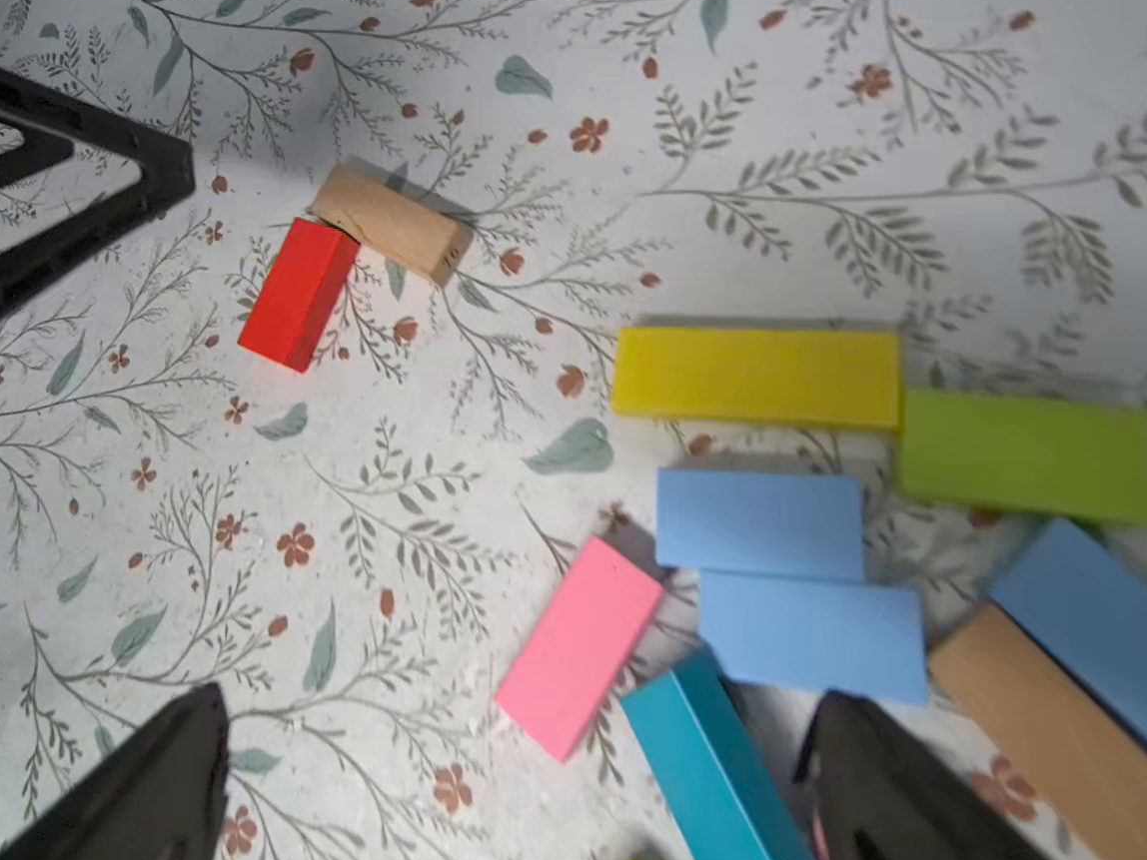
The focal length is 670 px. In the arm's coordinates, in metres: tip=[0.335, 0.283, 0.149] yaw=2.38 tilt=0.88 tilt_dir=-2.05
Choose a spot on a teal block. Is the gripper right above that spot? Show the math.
Teal block: pixel (719, 798)
Where the gripper would land: (654, 679)
Error right in the image ≈ 0.016 m
Error up in the image ≈ -0.027 m
Image right, in the arm's axes = (cos(yaw), sin(yaw)) = (cos(2.38), sin(2.38)) = (-0.724, 0.690)
Image up, in the arm's axes = (-sin(yaw), cos(yaw)) = (-0.690, -0.724)
Move = error right × image right + error up × image up = 0.016 × (-0.724, 0.690) + (-0.027) × (-0.690, -0.724) = (0.007, 0.031) m
New position = tip + move = (0.335, 0.283) + (0.007, 0.031) = (0.342, 0.314) m
Distance to move = √(0.007² + 0.031²) = 0.032 m
Lined up (within 0.02 m)? 0.032 ≥ 0.02, so no
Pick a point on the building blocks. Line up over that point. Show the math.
Building blocks: pixel (792, 623)
Where the gripper would land: (654, 679)
Error right in the image ≈ 0.040 m
Error up in the image ≈ 0.015 m
Image right, in the arm's axes = (cos(yaw), sin(yaw)) = (cos(2.38), sin(2.38)) = (-0.724, 0.690)
Image up, in the arm's axes = (-sin(yaw), cos(yaw)) = (-0.690, -0.724)
Move = error right × image right + error up × image up = 0.040 × (-0.724, 0.690) + 0.015 × (-0.690, -0.724) = (-0.039, 0.017) m
New position = tip + move = (0.335, 0.283) + (-0.039, 0.017) = (0.296, 0.300) m
Distance to move = √((-0.039)² + 0.017²) = 0.043 m
Lined up before the move (within 0.02 m)? 0.043 ≥ 0.02, so no
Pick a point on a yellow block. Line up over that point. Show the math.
Yellow block: pixel (754, 379)
Where the gripper would land: (654, 679)
Error right in the image ≈ 0.037 m
Error up in the image ≈ 0.085 m
Image right, in the arm's axes = (cos(yaw), sin(yaw)) = (cos(2.38), sin(2.38)) = (-0.724, 0.690)
Image up, in the arm's axes = (-sin(yaw), cos(yaw)) = (-0.690, -0.724)
Move = error right × image right + error up × image up = 0.037 × (-0.724, 0.690) + 0.085 × (-0.690, -0.724) = (-0.085, -0.036) m
New position = tip + move = (0.335, 0.283) + (-0.085, -0.036) = (0.250, 0.247) m
Distance to move = √((-0.085)² + (-0.036)²) = 0.092 m
Lined up before the move (within 0.02 m)? 0.092 ≥ 0.02, so no
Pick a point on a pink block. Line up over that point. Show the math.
Pink block: pixel (577, 646)
Where the gripper would land: (654, 679)
Error right in the image ≈ -0.025 m
Error up in the image ≈ 0.008 m
Image right, in the arm's axes = (cos(yaw), sin(yaw)) = (cos(2.38), sin(2.38)) = (-0.724, 0.690)
Image up, in the arm's axes = (-sin(yaw), cos(yaw)) = (-0.690, -0.724)
Move = error right × image right + error up × image up = -0.025 × (-0.724, 0.690) + 0.008 × (-0.690, -0.724) = (0.013, -0.023) m
New position = tip + move = (0.335, 0.283) + (0.013, -0.023) = (0.348, 0.260) m
Distance to move = √(0.013² + (-0.023)²) = 0.026 m
Lined up before the move (within 0.02 m)? 0.026 ≥ 0.02, so no
